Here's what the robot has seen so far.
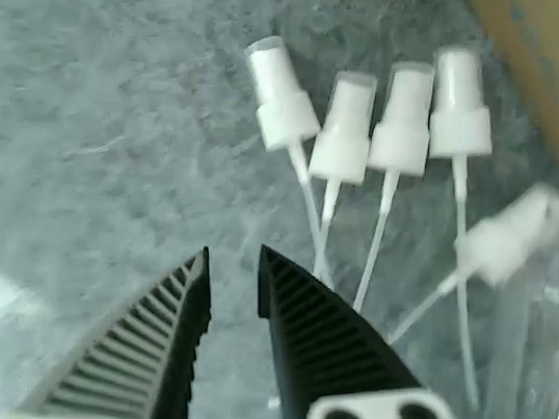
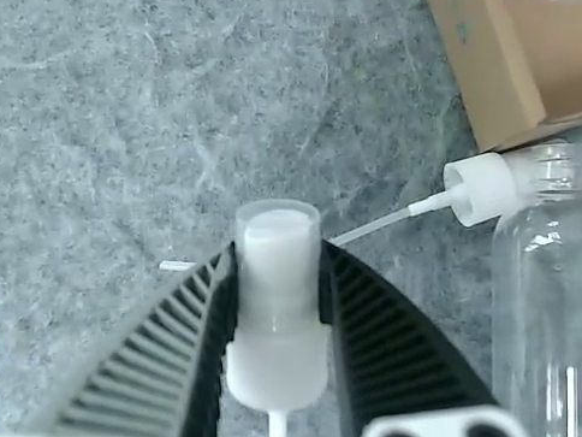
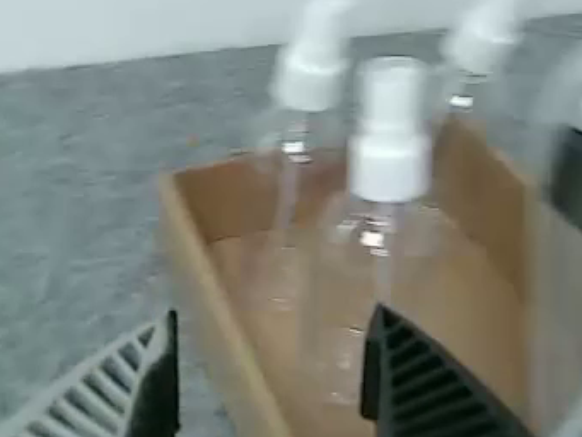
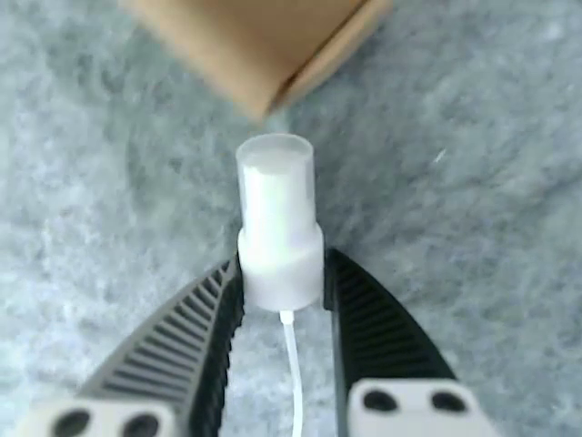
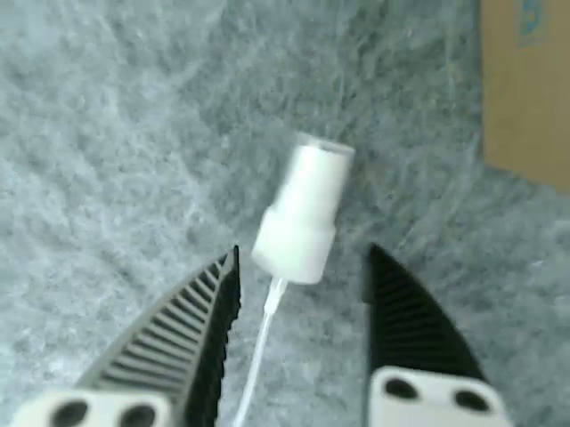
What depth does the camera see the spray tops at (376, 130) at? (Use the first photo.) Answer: around 7.5 inches
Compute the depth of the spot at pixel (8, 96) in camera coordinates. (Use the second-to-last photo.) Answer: around 4.4 inches
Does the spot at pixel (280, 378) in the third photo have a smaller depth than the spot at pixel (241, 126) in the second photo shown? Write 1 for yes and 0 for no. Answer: 0
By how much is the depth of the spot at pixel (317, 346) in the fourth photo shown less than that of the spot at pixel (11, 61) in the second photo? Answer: 3.3 inches
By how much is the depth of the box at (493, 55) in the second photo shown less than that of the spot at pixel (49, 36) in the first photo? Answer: 2.3 inches
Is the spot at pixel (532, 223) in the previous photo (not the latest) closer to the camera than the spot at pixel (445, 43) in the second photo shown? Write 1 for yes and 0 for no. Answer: 1
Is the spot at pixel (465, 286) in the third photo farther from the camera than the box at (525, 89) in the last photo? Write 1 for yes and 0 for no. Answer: 1
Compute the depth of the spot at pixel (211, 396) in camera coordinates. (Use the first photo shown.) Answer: around 8.3 inches
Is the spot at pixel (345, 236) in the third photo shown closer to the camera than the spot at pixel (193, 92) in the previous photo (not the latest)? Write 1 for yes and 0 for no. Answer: 0
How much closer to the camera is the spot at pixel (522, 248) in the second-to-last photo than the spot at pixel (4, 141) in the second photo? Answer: 3.7 inches
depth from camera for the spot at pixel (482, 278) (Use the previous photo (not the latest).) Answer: around 4.7 inches
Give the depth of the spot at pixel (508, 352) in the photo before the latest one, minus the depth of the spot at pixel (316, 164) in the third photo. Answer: -6.6 inches
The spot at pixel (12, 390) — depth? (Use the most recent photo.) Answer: around 6.0 inches
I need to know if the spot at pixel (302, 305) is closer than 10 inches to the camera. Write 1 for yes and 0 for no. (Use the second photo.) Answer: 1
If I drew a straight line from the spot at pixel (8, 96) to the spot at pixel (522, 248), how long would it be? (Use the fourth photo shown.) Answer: around 5.8 inches
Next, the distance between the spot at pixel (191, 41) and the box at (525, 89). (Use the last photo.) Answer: around 3.6 inches
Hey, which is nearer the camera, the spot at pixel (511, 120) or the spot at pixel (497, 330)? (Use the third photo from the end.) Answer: the spot at pixel (497, 330)
